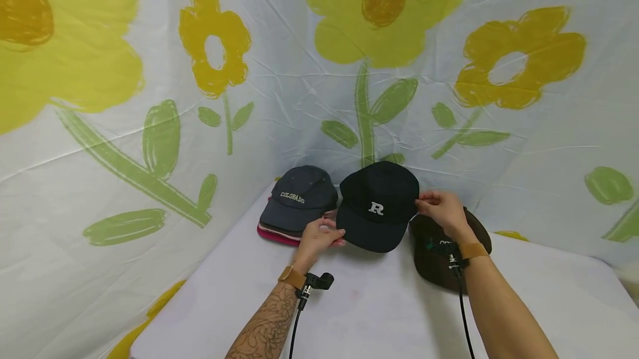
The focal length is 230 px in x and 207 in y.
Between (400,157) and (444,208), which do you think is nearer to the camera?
(444,208)

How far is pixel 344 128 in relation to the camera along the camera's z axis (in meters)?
0.629

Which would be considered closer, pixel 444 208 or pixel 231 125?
pixel 444 208

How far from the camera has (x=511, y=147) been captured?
520mm

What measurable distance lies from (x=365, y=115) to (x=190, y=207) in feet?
1.557

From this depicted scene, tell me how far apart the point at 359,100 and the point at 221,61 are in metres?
0.313

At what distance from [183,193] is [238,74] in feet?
1.021

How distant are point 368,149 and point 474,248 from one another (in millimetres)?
356

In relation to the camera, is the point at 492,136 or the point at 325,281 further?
the point at 492,136

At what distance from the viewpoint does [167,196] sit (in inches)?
17.08

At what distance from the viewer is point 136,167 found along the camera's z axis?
360mm

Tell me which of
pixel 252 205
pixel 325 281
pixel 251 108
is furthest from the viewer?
pixel 252 205

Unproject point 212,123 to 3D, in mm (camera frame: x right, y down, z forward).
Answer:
(-225, -132, 495)

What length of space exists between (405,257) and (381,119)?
0.404 meters

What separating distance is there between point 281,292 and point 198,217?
0.277m

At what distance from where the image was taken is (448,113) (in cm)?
50.9

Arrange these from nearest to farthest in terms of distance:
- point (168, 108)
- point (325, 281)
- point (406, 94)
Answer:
point (168, 108), point (325, 281), point (406, 94)

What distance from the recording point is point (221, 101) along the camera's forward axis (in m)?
0.497

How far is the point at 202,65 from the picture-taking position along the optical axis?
0.431 m

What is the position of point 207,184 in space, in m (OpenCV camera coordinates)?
(-0.254, 0.013, 0.534)

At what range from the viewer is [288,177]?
0.698 m

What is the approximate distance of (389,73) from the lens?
50.1cm

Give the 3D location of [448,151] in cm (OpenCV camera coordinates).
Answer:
(31.7, -7.6, 57.2)
